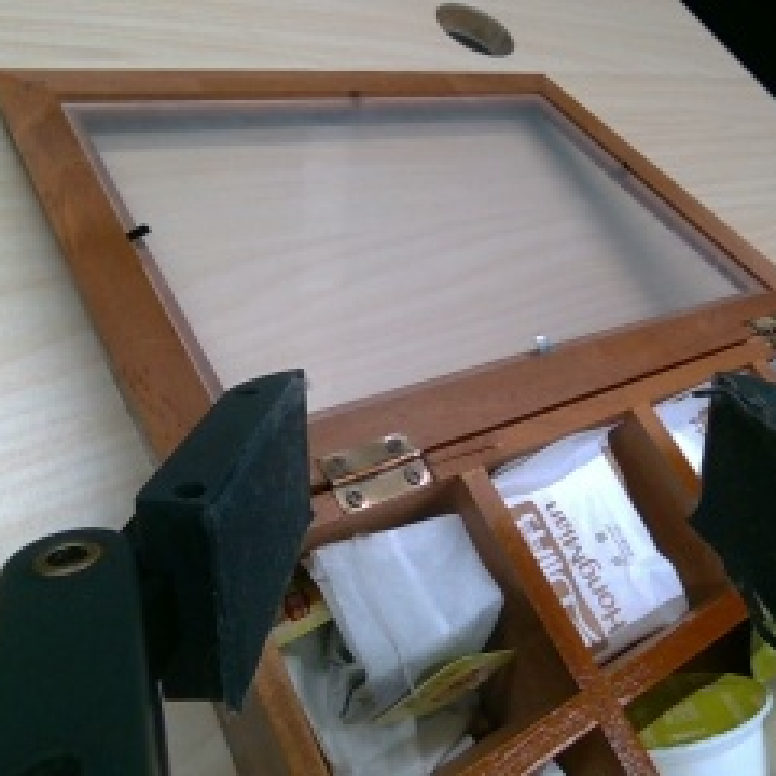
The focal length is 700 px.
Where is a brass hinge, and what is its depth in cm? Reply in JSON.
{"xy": [379, 470], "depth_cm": 16.5}
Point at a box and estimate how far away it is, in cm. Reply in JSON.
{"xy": [405, 234], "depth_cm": 28.7}
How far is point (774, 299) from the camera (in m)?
0.276
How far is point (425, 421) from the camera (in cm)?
17.9
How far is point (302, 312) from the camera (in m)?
0.246
